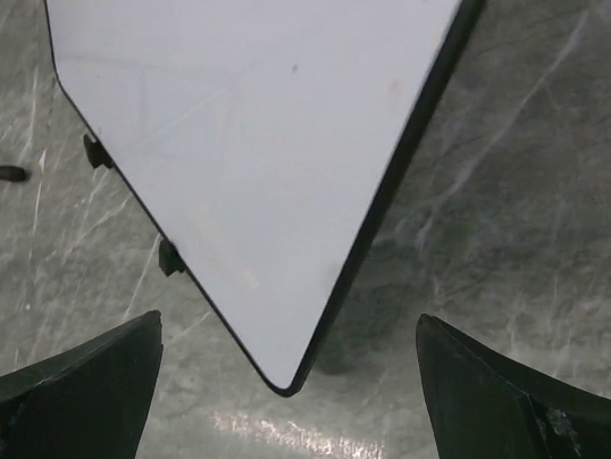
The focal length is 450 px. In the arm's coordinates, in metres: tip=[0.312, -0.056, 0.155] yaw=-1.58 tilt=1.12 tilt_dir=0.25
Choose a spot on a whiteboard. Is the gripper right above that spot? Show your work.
Whiteboard: pixel (251, 118)
Spot straight below the gripper: (409, 337)
Gap right in the picture ≈ -0.035 m
Gap up in the picture ≈ 0.097 m
Picture right, in the arm's axes = (cos(yaw), sin(yaw)) = (cos(-1.58), sin(-1.58)) = (-0.009, -1.000)
Picture up, in the arm's axes = (-sin(yaw), cos(yaw)) = (1.000, -0.009)
Move = gap right × picture right + gap up × picture up = -0.035 × (-0.009, -1.000) + 0.097 × (1.000, -0.009) = (0.097, 0.034) m
New position = tip + move = (0.312, -0.056) + (0.097, 0.034) = (0.409, -0.022) m
Length of the move = √(0.097² + 0.034²) = 0.103 m
Lined up (within 0.02 m)? 0.103 ≥ 0.02, so no
